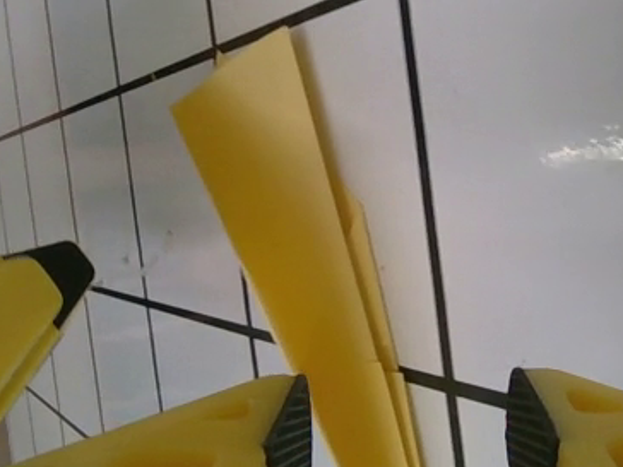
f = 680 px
Input: In order to align with the plane at [284, 219], should the arm translate left or right?
Output: Left.
Input: Range to the plane at [284, 219]?
Output: About 7.9 inches.
